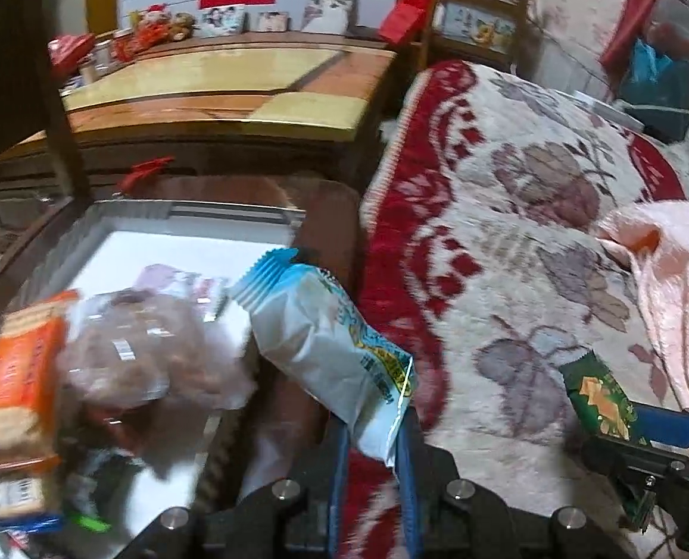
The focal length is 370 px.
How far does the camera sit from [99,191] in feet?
1.307

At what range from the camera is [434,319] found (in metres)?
0.280

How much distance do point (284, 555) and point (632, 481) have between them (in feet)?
0.471

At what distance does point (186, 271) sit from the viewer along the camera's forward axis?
260mm

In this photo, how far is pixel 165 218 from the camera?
307 mm

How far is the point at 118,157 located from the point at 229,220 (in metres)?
0.485

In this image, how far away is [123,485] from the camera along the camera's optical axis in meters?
0.158

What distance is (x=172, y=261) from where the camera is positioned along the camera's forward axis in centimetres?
29.2

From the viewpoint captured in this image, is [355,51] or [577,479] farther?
[355,51]

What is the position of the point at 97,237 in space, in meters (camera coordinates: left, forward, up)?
(0.249, 0.308, 0.050)

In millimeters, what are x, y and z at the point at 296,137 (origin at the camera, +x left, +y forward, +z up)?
(72, 508, 211)

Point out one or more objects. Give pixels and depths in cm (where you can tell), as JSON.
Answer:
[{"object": "striped-walled box", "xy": [258, 219], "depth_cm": 29.5}, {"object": "orange biscuit pack", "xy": [16, 379]}, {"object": "dark wooden table", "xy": [326, 225], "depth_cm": 33.5}, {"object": "white-and-blue snack packet", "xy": [320, 346], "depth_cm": 9.7}]

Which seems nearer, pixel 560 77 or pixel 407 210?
pixel 407 210

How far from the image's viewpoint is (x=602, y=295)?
1.073ft

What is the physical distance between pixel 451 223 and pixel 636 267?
259 mm

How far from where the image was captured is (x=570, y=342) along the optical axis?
0.267m

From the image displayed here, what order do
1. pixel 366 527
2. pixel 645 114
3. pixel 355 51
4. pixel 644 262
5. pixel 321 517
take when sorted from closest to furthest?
pixel 321 517
pixel 366 527
pixel 644 262
pixel 645 114
pixel 355 51

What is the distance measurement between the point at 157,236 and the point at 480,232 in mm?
322
